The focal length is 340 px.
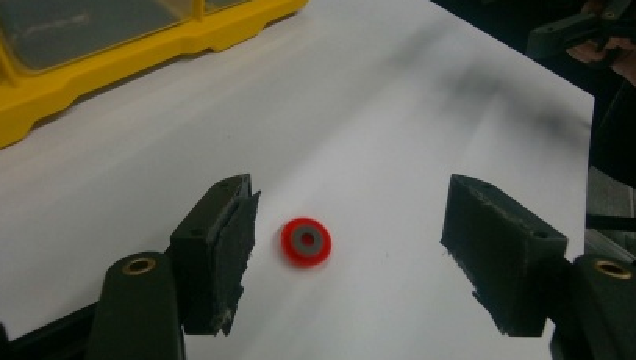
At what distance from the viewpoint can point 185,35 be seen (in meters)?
0.233

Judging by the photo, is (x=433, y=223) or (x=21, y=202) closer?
(x=21, y=202)

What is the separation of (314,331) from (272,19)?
25.6 cm

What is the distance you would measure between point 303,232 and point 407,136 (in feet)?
0.441

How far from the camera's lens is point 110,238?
168 millimetres

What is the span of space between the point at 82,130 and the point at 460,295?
0.807 ft

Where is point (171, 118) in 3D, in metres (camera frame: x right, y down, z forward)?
(-0.095, -0.040, 0.219)

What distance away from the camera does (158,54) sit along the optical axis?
22.6 cm

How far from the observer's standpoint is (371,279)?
197mm

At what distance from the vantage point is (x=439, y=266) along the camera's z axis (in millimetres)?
216

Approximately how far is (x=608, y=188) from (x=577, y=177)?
1.394 m

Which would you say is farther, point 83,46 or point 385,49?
point 385,49

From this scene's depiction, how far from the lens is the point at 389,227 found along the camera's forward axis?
222 mm

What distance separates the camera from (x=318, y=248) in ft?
0.622

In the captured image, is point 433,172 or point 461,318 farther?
point 433,172

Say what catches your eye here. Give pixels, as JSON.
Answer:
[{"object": "ring", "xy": [305, 241]}]

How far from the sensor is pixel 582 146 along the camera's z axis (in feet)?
1.163

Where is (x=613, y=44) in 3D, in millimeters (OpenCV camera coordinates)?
(244, -112, 275)
